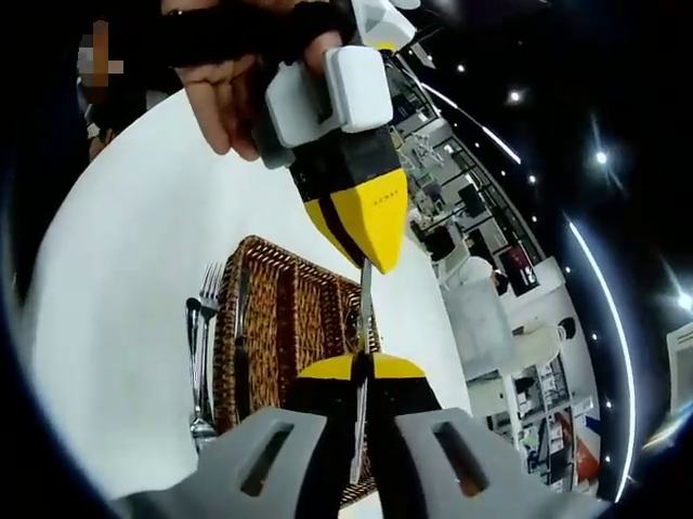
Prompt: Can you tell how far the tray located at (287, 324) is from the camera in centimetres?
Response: Approximately 26.7 cm.

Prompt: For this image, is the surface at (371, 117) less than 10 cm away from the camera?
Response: yes

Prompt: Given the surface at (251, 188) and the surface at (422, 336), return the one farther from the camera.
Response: The surface at (422, 336), by depth.

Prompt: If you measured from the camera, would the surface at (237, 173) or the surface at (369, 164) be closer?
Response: It looks like the surface at (369, 164) is nearer.

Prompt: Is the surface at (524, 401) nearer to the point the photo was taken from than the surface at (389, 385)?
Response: no

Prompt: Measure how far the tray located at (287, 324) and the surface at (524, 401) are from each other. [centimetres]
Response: Straight line: 461.0 cm.

